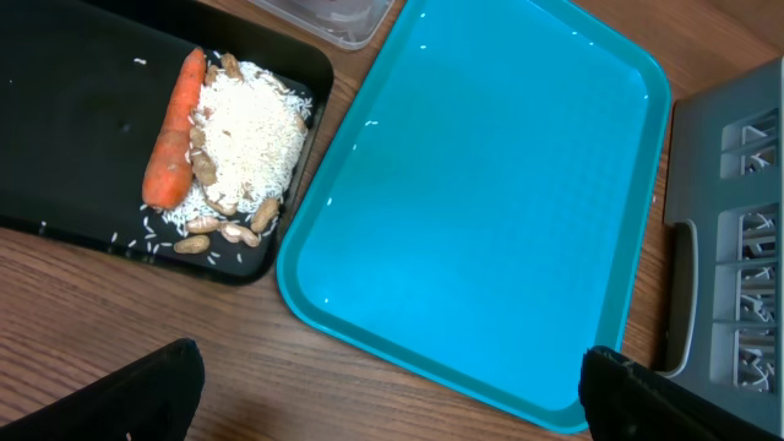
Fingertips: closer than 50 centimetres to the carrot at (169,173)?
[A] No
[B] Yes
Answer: B
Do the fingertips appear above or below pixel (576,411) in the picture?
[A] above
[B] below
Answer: A
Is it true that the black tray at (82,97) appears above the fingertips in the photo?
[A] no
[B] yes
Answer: B
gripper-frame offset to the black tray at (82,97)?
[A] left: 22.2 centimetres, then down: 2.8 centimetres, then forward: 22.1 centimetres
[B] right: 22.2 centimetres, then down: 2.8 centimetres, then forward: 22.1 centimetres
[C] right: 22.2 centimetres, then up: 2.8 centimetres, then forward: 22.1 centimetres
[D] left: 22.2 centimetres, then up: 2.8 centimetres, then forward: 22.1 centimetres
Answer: D
